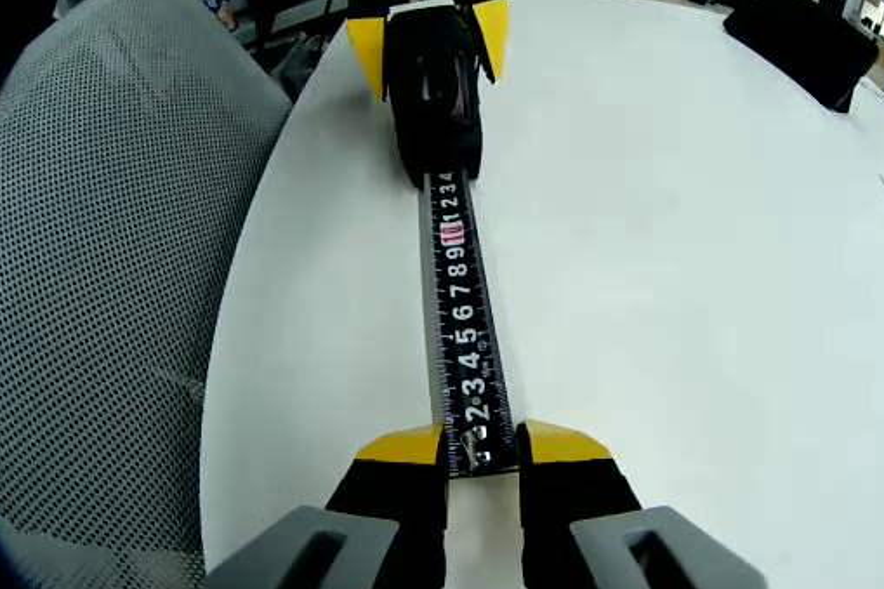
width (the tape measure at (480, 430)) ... 0.022 m.
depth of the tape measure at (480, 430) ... 0.116 m.
